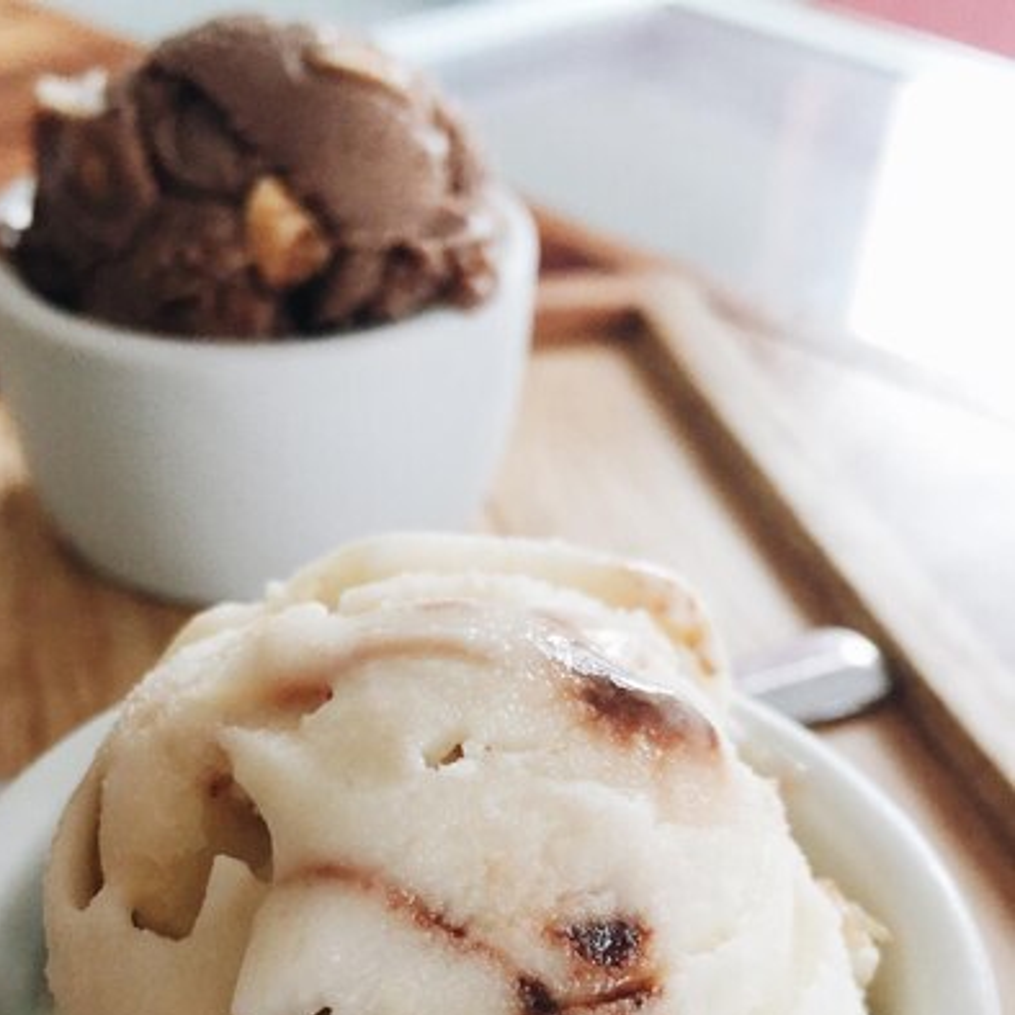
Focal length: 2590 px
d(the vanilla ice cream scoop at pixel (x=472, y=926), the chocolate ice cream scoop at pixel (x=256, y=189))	144 mm
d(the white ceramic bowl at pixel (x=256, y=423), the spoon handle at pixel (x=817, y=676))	80 mm
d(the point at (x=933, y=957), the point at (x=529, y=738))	47 mm
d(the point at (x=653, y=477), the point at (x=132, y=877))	189 mm
